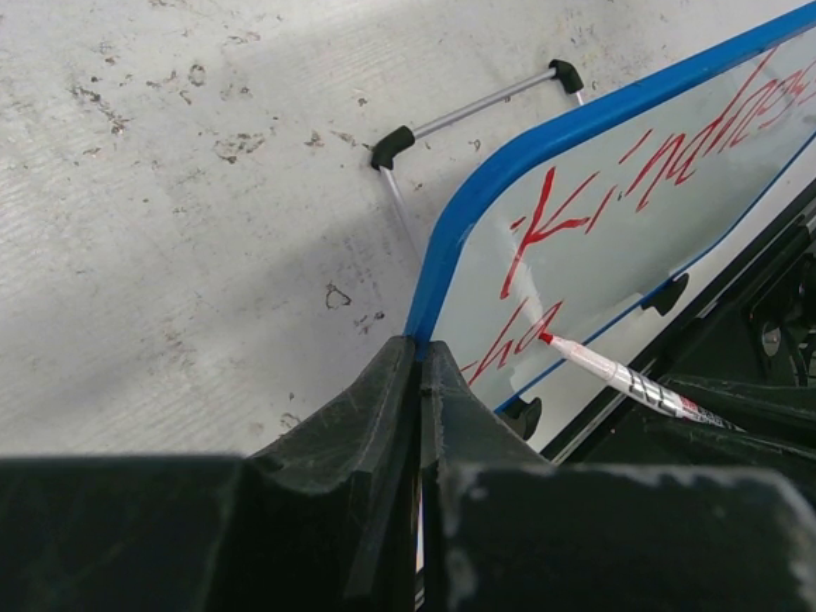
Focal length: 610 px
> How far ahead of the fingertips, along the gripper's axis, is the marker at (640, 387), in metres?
Approximately 0.044 metres.
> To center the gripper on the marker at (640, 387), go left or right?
Right, I think.
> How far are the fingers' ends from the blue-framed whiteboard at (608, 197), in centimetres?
Approximately 6.7 centimetres.
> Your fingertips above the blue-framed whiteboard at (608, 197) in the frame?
No.
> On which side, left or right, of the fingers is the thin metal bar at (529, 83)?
It's right for the thin metal bar at (529, 83).
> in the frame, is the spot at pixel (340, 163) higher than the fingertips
Yes.
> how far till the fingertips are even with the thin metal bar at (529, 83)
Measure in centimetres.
23.1 centimetres forward.
